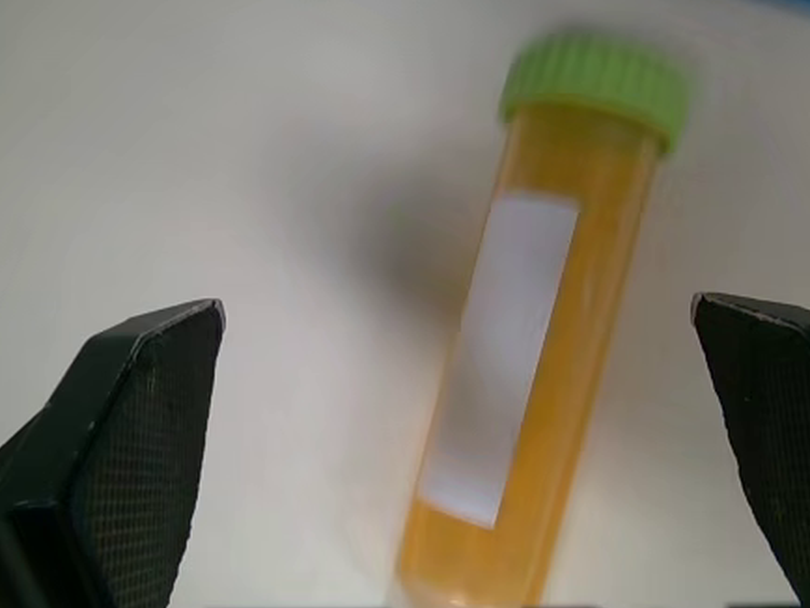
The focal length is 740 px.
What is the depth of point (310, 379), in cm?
16.9
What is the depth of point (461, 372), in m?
0.143
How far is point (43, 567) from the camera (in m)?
0.062
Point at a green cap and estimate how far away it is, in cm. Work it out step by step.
Location: (614, 77)
Opposite edges: (510, 70), (687, 102)
Apparent span = √((687 − 510)² + (102 − 70)²) = 180 px
True span ≈ 3.5 cm
Distance from the camera = focal length × true span ÷ apparent span = 740 × 3.5 ÷ 180 = 14.4 cm
